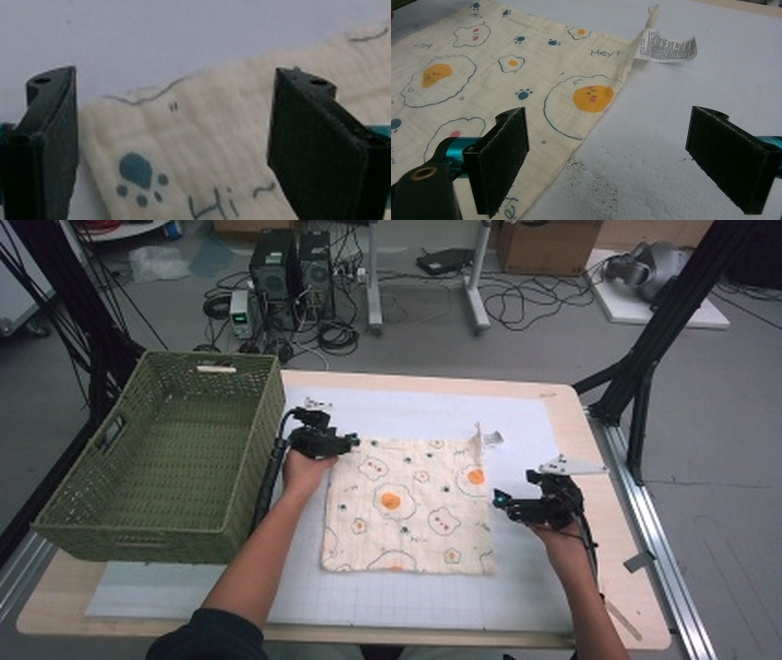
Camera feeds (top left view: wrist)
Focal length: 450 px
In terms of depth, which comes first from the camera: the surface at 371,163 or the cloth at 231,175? Out of the surface at 371,163 and the cloth at 231,175, closest to the camera is the surface at 371,163.
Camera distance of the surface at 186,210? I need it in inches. The camera is separated from the surface at 186,210 by 5.0 in.
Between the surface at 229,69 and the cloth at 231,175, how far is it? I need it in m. The 3D distance between the cloth at 231,175 and the surface at 229,69 comes to 0.040 m.
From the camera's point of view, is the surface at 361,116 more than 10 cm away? yes
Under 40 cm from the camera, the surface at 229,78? yes
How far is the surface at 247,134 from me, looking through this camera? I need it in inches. The surface at 247,134 is at a depth of 5.8 in.
